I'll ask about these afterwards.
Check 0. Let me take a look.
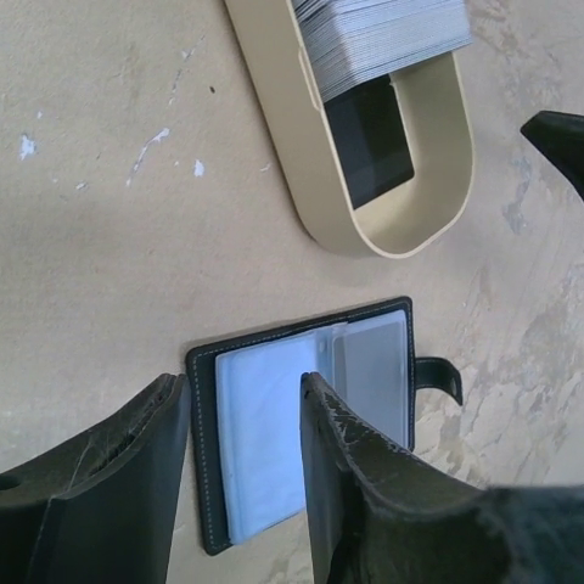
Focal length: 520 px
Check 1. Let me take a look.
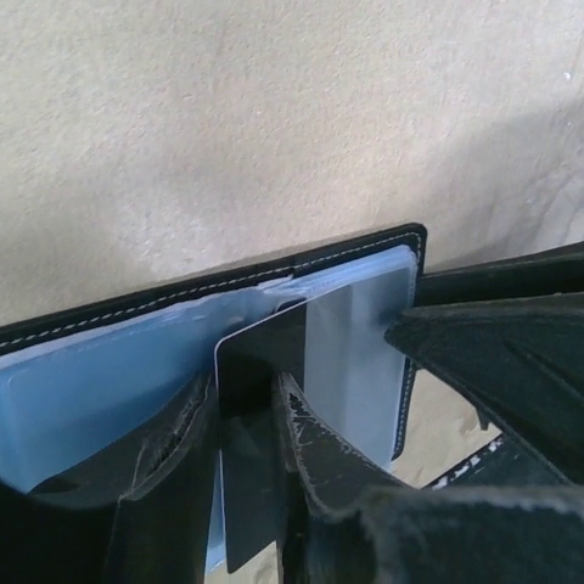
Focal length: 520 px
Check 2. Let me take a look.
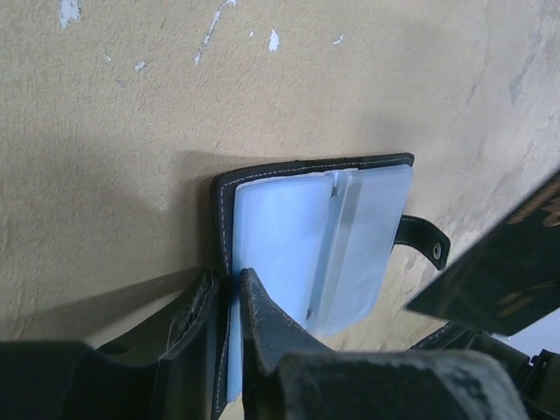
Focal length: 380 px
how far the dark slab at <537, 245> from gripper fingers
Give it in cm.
11.0
